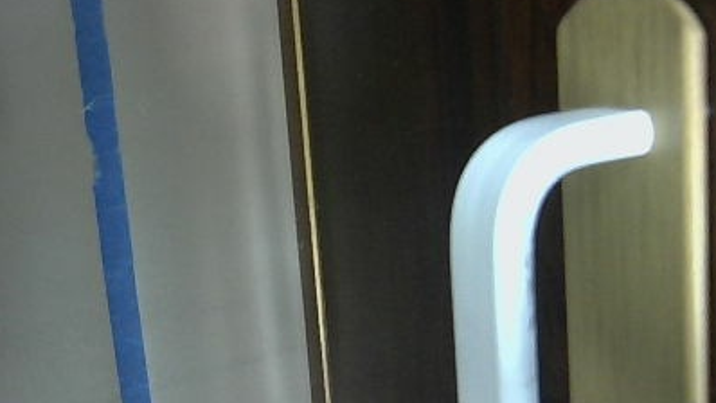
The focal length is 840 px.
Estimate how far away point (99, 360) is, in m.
0.29
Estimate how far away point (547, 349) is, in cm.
18.4
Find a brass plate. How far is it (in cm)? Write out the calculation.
Position in the image: (630, 40)
Edges: (566, 269), (706, 265)
Span in the image = √((706 − 566)² + (269 − 265)²) = 140 px
Real span ≈ 2.8 cm
Depth = focal length × real span ÷ span in the image = 840 × 2.8 ÷ 140 = 16.8 cm
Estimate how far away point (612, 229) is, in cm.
16.7
